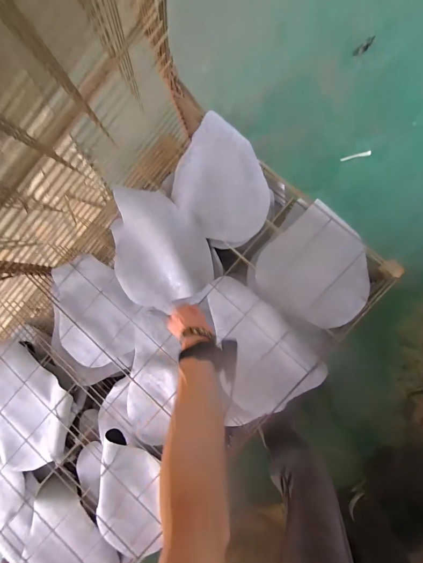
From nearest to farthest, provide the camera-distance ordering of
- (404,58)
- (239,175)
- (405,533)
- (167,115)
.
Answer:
1. (239,175)
2. (167,115)
3. (405,533)
4. (404,58)

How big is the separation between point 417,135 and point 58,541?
1614 mm

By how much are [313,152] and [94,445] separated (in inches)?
50.45

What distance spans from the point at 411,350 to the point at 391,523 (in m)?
0.596

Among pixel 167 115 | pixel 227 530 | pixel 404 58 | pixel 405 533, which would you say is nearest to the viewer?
pixel 227 530

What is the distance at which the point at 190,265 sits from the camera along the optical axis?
73.8cm

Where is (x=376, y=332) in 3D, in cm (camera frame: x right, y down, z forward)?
(60.4, 18.8, 111.8)

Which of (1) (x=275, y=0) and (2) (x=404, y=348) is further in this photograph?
(1) (x=275, y=0)

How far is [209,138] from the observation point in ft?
2.408

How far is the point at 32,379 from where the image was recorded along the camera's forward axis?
790 mm

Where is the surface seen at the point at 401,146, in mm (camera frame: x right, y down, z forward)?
(678, -485, 1092)

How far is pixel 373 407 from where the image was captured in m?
1.128

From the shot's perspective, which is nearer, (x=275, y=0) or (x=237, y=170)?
(x=237, y=170)

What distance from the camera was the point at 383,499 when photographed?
1078 millimetres

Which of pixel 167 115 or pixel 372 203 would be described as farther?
pixel 372 203

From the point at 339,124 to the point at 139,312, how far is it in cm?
106.1

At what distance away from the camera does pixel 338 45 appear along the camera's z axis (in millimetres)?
1201

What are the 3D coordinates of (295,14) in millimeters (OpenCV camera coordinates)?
(344, -1097, 1252)

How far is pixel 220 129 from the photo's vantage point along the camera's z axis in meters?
0.739

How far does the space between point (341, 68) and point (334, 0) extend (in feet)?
0.940

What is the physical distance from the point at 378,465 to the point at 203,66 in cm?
171.6

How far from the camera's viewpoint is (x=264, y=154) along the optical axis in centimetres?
132.4

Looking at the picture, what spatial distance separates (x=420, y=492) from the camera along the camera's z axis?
1067mm
